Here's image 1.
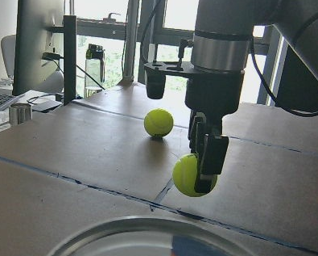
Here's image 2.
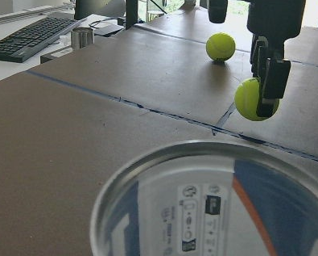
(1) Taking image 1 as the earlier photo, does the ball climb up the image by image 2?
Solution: Yes.
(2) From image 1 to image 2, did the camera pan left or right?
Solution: Left.
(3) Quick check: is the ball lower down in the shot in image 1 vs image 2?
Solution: Yes.
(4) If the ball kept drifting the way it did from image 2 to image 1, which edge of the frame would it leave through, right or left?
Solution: Left.
